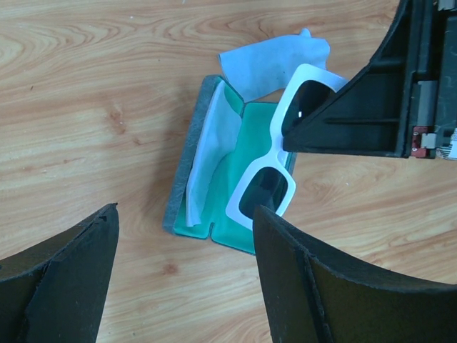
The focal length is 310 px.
Sideways move to line up with the small light blue cloth at (260, 64), please. Answer in a sentence. The left/right gap between the gripper fingers and the small light blue cloth at (260, 64) measures 86 mm to the right.
Would a 100 mm advance of the TCP along its approach vector fall short of the small light blue cloth at (260, 64)? Reply YES or NO. YES
